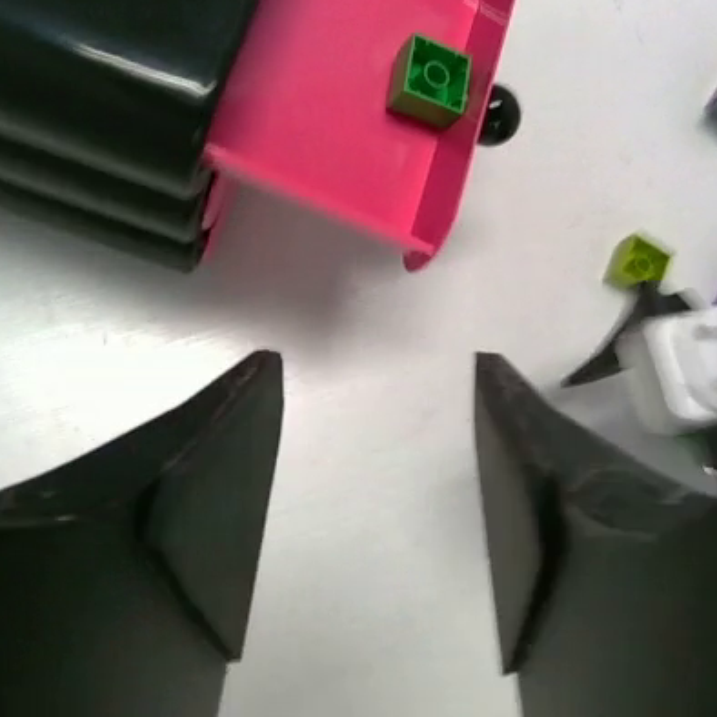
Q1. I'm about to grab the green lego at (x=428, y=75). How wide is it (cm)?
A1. 3.6

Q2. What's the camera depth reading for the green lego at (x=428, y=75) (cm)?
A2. 33.9

